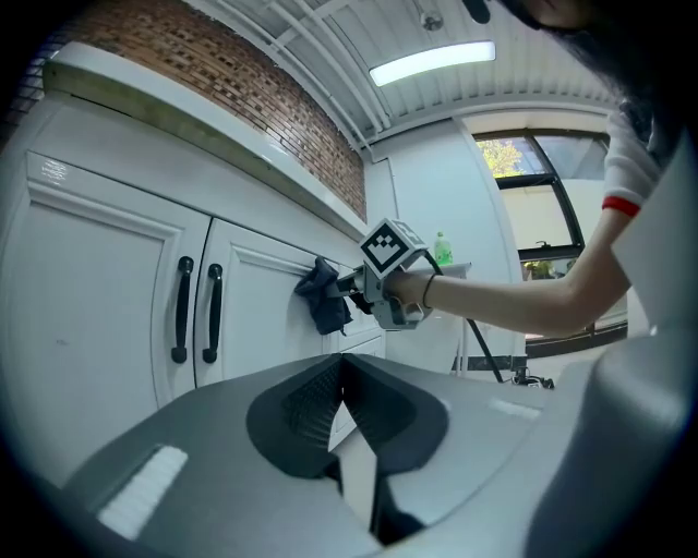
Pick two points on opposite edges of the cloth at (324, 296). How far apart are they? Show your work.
Real size ~ 13.1 cm
Opposite edges: (310, 271), (343, 328)
Size in the image = sqrt((343 - 310)**2 + (328 - 271)**2) = 66 px
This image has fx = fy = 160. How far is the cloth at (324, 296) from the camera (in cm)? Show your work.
Distance from the camera = focal length * real size / size in the image = 160 * 13.1 / 66 = 31.8 cm
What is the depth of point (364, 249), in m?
0.236
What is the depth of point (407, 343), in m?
0.826
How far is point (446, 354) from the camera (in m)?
0.806
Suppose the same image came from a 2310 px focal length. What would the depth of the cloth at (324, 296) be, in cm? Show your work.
Distance from the camera = focal length * real size / size in the image = 2310 * 13.1 / 66 = 458.5 cm
